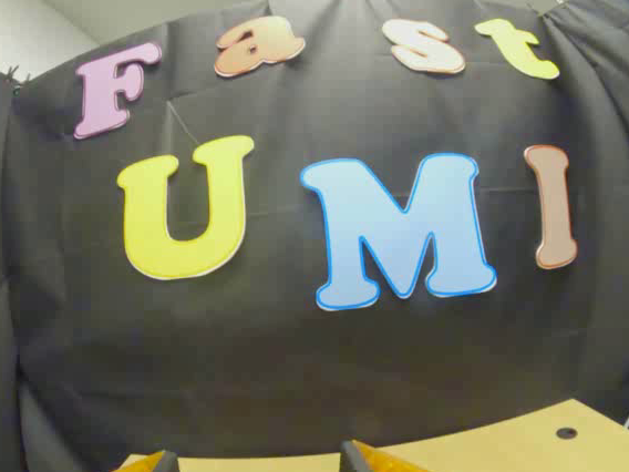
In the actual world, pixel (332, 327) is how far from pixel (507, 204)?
About 52.4 centimeters

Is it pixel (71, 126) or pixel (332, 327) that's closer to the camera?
Pixel (332, 327)

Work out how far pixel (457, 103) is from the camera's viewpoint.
About 78.7 centimeters

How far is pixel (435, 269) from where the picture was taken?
About 70.3 centimeters

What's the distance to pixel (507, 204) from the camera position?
About 74.2 centimeters

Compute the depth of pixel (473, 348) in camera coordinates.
About 69.3 centimeters

